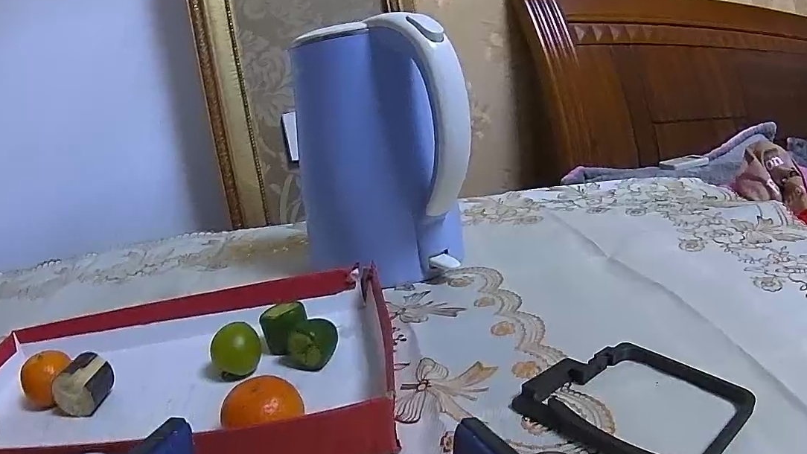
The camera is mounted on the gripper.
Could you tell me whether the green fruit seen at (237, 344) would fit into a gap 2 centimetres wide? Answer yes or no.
No

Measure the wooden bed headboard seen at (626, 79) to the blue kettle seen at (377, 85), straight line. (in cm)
About 86.8 centimetres

